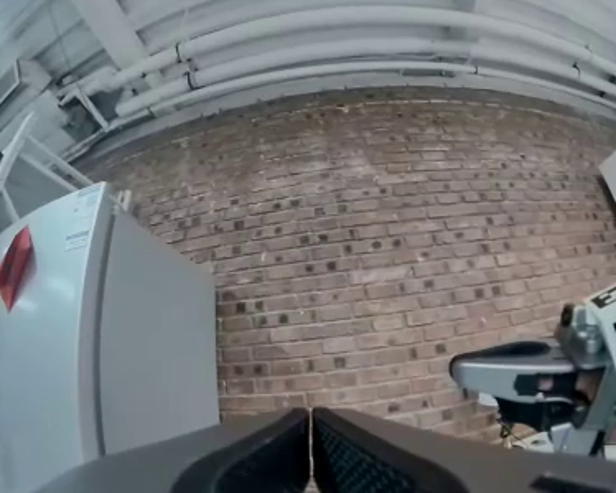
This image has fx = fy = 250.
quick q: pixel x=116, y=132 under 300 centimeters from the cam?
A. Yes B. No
A
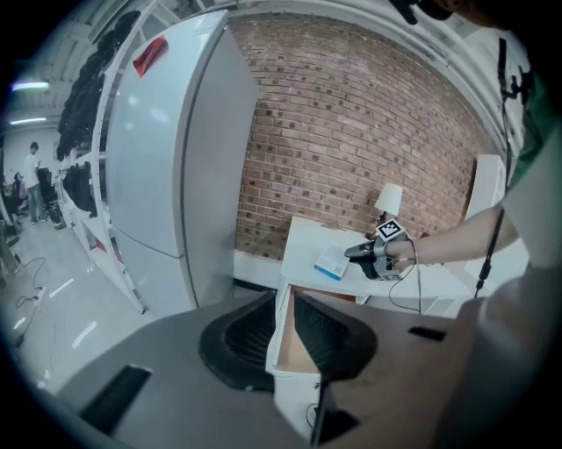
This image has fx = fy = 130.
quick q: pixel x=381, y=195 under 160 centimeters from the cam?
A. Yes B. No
A
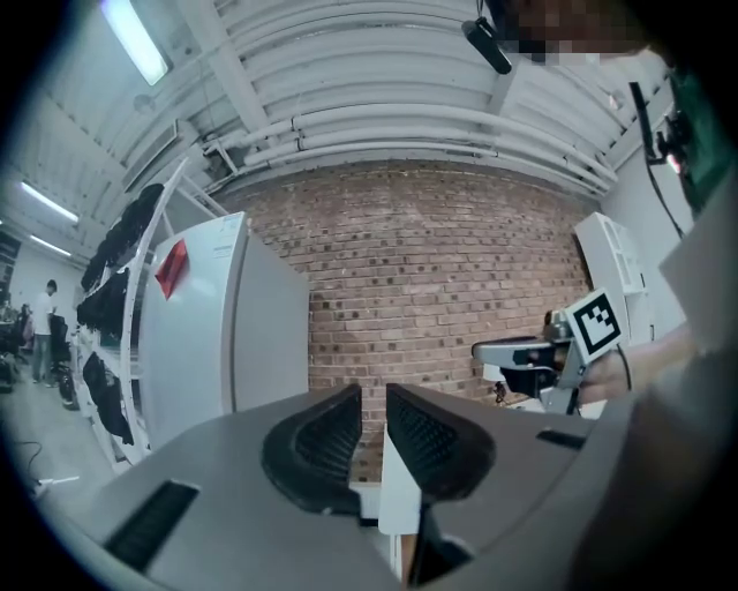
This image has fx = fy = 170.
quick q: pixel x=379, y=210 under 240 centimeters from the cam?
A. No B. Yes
B
